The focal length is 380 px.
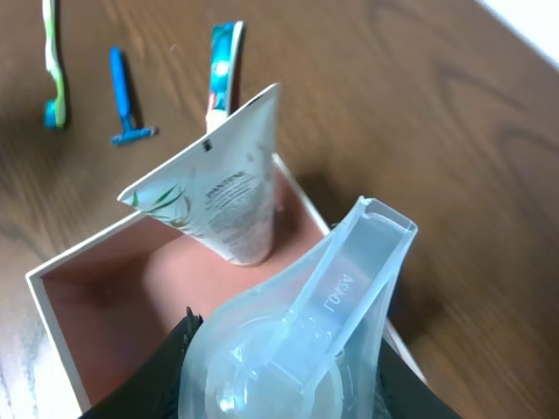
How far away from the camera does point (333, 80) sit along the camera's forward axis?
39.7 cm

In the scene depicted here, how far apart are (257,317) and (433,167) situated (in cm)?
33.5

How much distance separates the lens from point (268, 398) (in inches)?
2.72

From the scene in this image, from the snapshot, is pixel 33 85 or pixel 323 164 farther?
pixel 33 85

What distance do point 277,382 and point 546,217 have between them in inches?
14.95

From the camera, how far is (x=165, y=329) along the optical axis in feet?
1.06

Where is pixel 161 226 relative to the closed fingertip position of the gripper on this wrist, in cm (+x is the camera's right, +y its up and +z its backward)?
(-9.3, 2.1, -20.5)

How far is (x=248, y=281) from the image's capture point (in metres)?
0.34

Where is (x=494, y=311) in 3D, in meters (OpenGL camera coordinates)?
(0.187, -0.089, -0.330)

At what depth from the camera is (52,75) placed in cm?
39.6

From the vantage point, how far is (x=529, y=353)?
1.049ft

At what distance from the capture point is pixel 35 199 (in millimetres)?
360

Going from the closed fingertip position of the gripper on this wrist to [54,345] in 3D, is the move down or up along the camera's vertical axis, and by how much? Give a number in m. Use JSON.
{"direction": "down", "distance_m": 0.051}

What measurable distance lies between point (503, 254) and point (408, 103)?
17.3cm

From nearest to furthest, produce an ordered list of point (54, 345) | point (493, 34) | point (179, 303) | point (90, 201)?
point (54, 345) → point (179, 303) → point (90, 201) → point (493, 34)

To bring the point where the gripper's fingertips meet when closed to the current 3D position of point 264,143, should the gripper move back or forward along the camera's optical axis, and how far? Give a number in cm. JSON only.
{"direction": "forward", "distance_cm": 8.0}

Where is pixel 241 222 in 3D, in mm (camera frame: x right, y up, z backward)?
(-22, -8, -218)

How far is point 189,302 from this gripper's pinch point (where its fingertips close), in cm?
25.3

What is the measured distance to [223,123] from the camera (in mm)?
150

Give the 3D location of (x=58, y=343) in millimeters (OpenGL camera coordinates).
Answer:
(-141, -86, -239)

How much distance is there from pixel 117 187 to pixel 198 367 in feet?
1.06

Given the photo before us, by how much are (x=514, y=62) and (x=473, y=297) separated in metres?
0.26

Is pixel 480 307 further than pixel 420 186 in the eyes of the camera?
No

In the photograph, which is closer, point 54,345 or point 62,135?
point 54,345

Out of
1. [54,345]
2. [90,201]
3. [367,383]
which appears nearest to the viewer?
[367,383]

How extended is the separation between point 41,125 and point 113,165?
0.09 meters

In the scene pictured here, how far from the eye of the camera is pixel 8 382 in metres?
0.31
